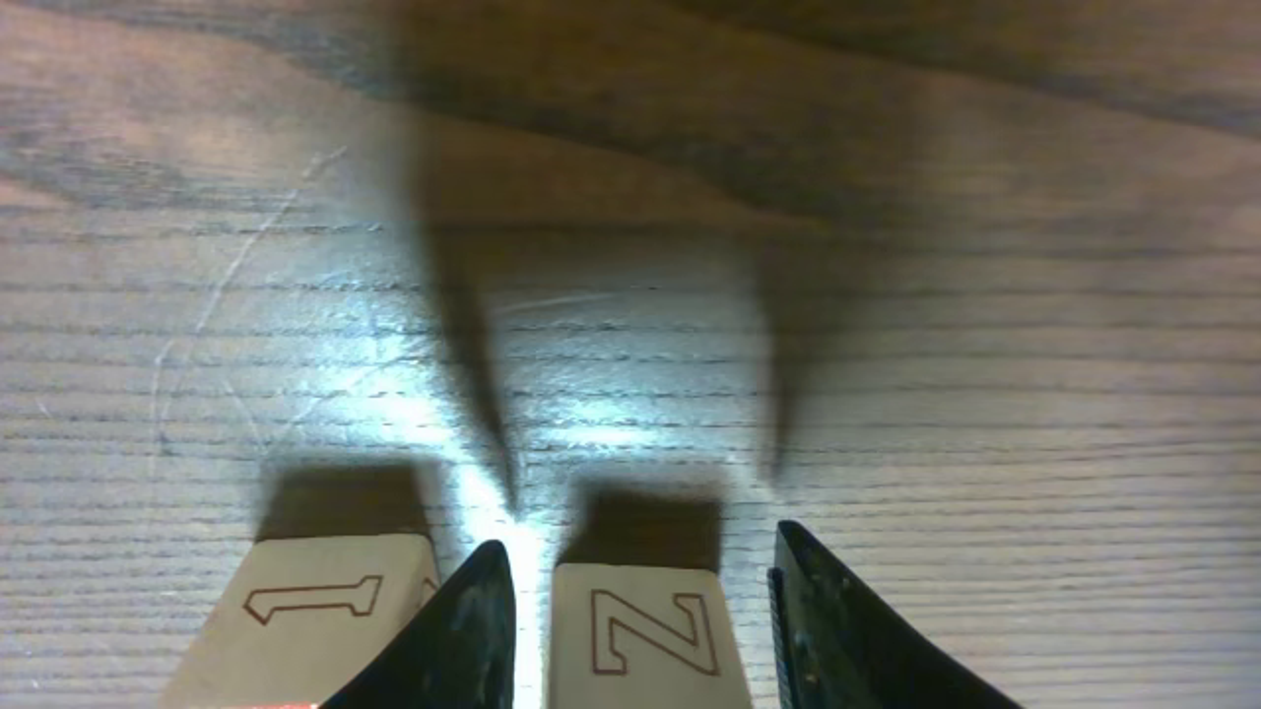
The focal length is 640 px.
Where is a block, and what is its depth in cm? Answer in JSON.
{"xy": [645, 652], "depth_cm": 9.6}
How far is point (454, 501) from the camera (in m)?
0.10
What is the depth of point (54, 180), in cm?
7.7
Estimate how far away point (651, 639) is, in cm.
9.8
